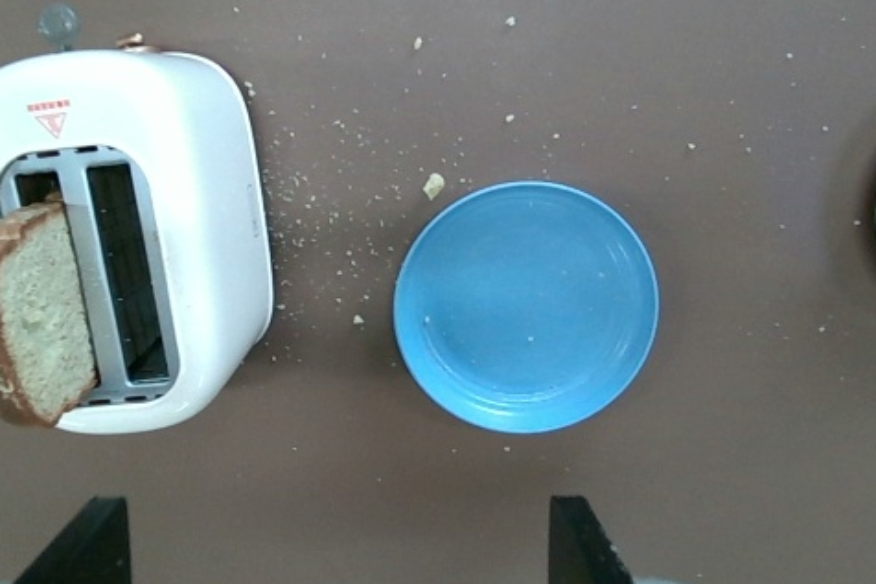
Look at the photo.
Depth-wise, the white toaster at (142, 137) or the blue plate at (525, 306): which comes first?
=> the white toaster
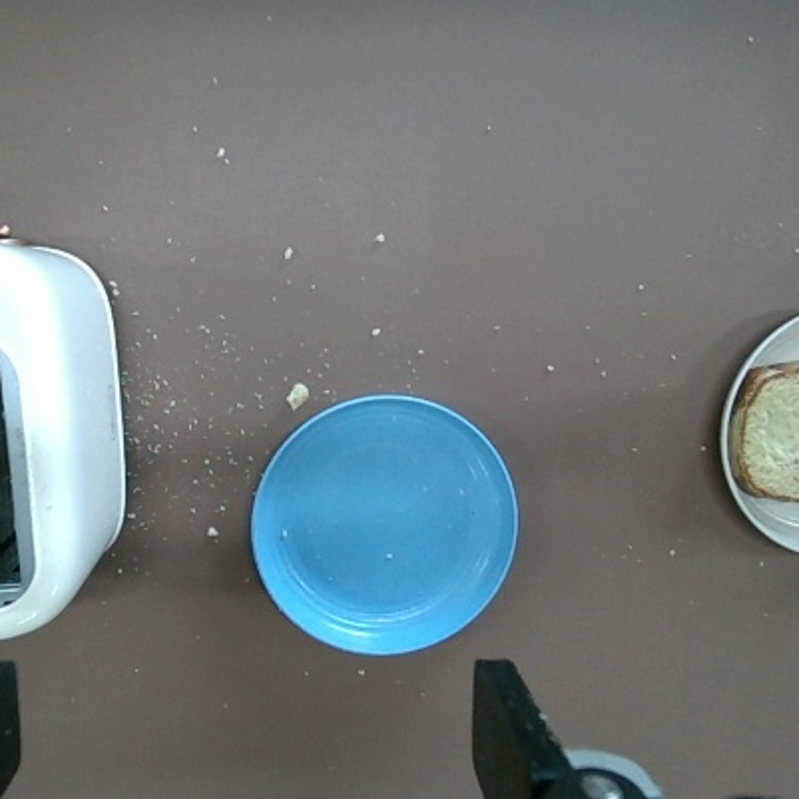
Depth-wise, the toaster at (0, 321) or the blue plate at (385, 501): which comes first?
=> the toaster
